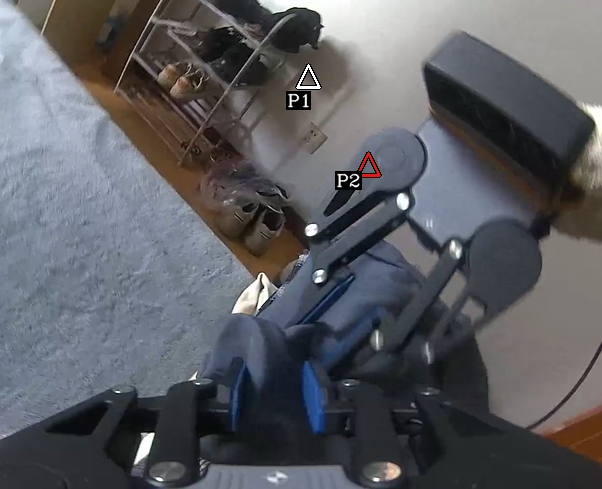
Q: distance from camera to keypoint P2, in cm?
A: 18.9 cm.
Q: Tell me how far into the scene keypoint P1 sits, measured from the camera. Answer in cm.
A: 109.9 cm.
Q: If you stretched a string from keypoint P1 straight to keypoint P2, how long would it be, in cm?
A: 104.4 cm.
